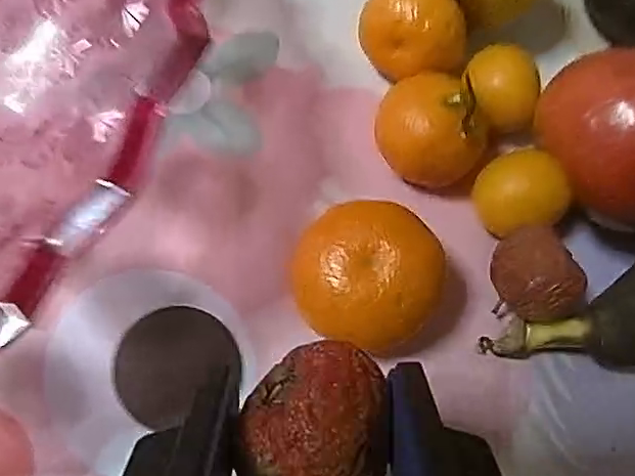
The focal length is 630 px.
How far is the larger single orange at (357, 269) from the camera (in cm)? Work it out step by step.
True size ≈ 4.6 cm
Edges: (296, 247), (443, 300)
Size in the image = sqrt((443 - 296)^2 + (300 - 247)^2) = 156 px
Depth = focal length * true size / size in the image = 630 * 4.6 / 156 = 18.6 cm
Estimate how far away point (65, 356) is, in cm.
18.9
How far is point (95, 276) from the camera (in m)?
0.201
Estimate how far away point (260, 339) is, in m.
0.200
